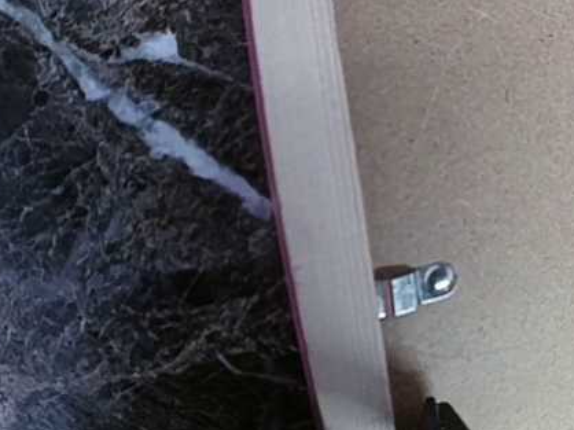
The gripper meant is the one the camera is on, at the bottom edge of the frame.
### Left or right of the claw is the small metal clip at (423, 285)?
Right

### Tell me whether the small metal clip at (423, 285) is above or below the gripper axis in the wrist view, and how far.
Up by 2.2 cm

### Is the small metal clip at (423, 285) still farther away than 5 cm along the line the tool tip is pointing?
No

